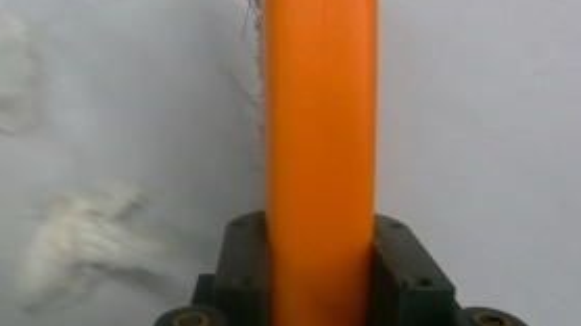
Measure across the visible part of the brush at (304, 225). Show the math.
True size ≈ 2.1 cm
Edges: (266, 225), (373, 225)
Size in the image = 373 − 266 = 107 px
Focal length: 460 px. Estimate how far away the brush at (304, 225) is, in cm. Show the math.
Depth = focal length × true size / size in the image = 460 × 2.1 / 107 = 9.0 cm
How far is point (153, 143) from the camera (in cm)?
16.7
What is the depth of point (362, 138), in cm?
8.6
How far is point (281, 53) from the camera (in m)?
0.083
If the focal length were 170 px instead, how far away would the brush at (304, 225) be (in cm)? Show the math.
Depth = focal length × true size / size in the image = 170 × 2.1 / 107 = 3.3 cm
